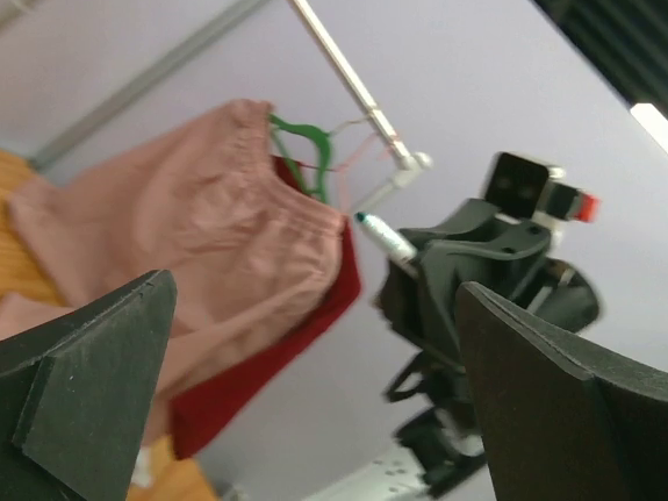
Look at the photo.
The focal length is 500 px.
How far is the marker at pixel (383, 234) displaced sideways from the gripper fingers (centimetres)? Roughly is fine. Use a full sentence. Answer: Measured sideways from the fingers, the position of the marker at pixel (383, 234) is 3 centimetres right.
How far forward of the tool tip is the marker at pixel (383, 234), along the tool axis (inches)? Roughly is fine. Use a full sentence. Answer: The approach-axis offset between the TCP and the marker at pixel (383, 234) is 2 inches.
